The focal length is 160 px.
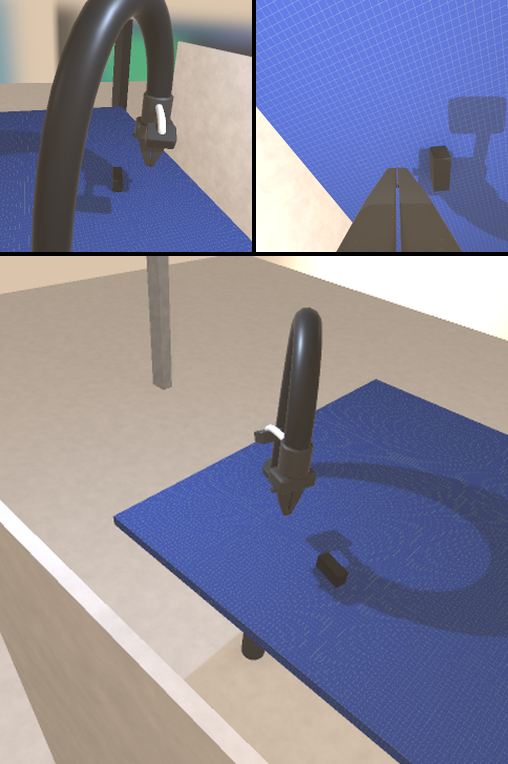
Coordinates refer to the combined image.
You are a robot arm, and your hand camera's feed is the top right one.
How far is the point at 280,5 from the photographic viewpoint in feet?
0.657

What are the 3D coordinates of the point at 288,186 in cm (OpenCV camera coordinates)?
(-32.3, 21.2, 60.0)

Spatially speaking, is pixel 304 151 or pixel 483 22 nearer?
pixel 483 22

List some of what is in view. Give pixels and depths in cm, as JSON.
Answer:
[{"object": "block", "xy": [440, 168], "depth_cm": 24.9}]

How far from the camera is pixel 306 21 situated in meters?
0.205

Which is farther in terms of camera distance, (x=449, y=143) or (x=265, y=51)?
(x=449, y=143)

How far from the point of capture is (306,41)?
0.706 ft

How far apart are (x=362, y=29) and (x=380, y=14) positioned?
0.028 metres

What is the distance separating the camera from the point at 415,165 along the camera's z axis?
0.294 meters

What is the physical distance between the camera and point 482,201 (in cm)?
32.7

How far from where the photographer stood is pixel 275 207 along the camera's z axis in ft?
1.754

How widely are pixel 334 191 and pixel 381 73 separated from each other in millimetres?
248

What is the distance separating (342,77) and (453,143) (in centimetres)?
20.4

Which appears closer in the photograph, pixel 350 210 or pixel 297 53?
pixel 297 53

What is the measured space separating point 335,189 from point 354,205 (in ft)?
0.192

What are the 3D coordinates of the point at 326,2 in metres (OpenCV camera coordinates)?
(-0.063, -0.142, 0.195)

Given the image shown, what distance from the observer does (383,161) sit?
0.294 meters

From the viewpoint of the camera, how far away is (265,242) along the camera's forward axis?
0.476 meters
